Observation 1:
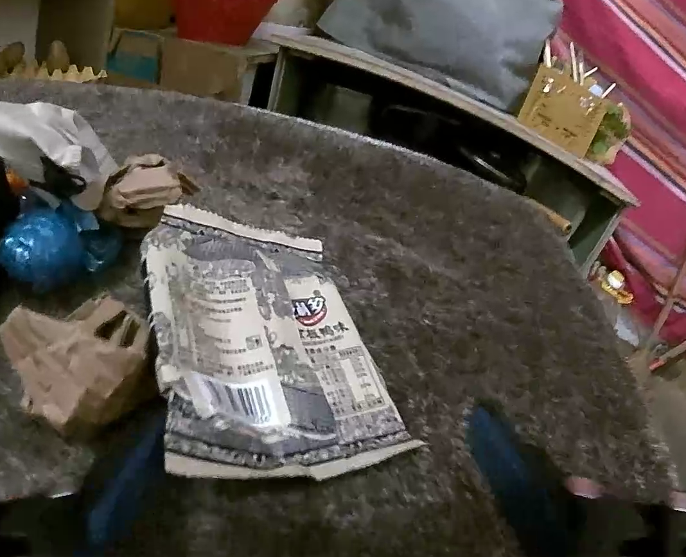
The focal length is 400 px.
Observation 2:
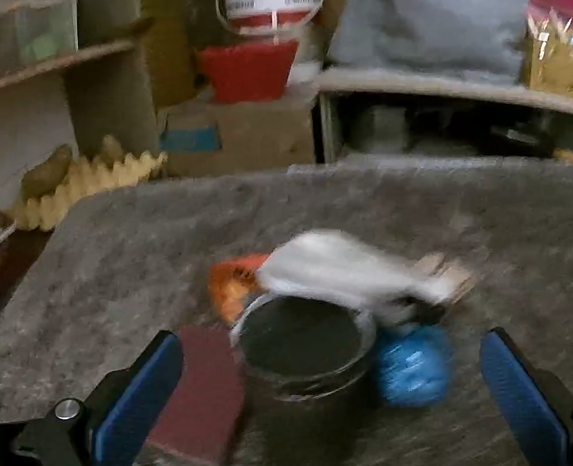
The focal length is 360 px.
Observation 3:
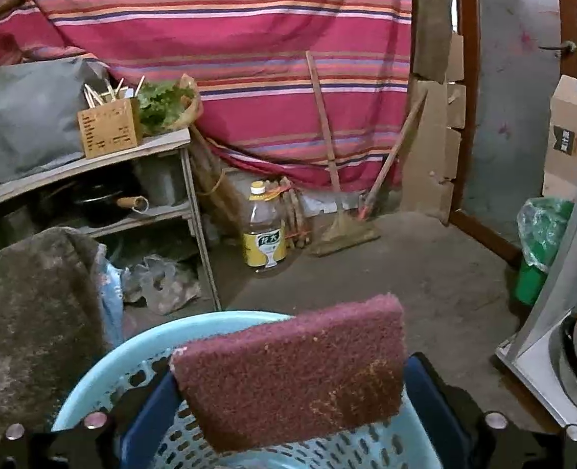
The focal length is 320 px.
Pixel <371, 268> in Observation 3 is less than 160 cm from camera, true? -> Yes
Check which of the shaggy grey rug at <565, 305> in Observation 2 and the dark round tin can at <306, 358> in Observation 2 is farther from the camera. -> The shaggy grey rug
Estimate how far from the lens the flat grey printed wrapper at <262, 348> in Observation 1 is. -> 13.9 cm
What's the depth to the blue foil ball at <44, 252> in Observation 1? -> 12.8 cm
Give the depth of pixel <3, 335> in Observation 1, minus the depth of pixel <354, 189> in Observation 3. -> -132.1 cm
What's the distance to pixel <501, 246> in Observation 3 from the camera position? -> 116.9 cm
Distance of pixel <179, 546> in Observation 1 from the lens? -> 9.3 cm
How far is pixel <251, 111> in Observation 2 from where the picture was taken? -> 67.6 cm
